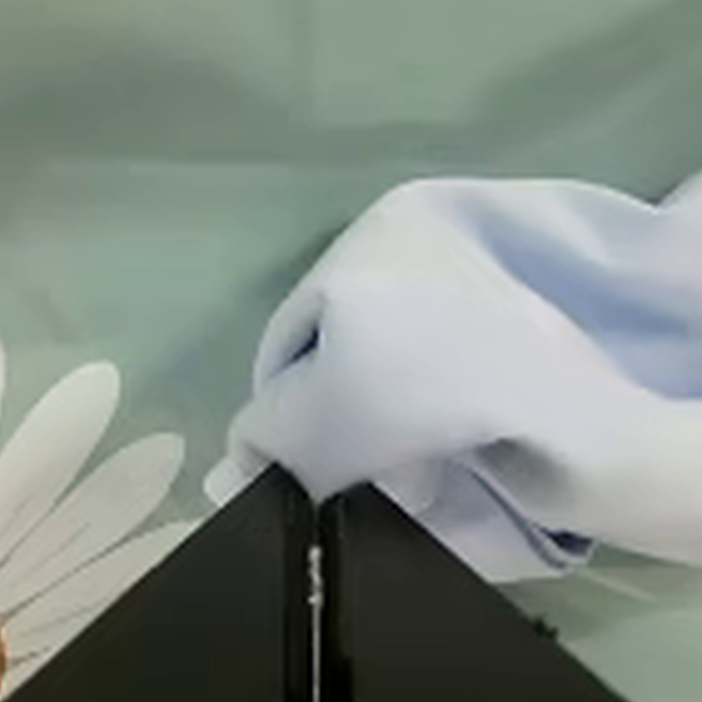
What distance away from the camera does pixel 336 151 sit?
207 mm

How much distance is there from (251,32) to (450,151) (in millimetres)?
48

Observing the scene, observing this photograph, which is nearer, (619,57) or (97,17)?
(97,17)

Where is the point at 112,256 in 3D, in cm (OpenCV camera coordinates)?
(-3.8, -1.5, 19.0)

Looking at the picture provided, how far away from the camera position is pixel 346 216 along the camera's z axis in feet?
0.693

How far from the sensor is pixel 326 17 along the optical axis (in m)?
0.199

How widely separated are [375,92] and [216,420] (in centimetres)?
6.4

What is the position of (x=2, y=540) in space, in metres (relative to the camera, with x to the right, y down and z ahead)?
(-0.056, 0.031, 0.194)

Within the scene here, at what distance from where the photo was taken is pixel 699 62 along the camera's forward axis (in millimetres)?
251

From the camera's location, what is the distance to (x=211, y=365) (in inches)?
8.05

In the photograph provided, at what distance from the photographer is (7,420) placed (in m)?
0.188

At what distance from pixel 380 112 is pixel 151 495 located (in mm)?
78

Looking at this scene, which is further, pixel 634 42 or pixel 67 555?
pixel 634 42

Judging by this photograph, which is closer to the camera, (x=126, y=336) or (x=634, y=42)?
(x=126, y=336)

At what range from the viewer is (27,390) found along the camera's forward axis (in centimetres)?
18.9

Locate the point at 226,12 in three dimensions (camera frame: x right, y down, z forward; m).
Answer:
(-0.020, -0.054, 0.188)

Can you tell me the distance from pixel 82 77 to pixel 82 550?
79 mm

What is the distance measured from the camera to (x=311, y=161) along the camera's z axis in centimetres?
20.5

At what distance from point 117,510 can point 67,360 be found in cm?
2.9

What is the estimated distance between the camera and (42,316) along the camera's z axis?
18.6 cm
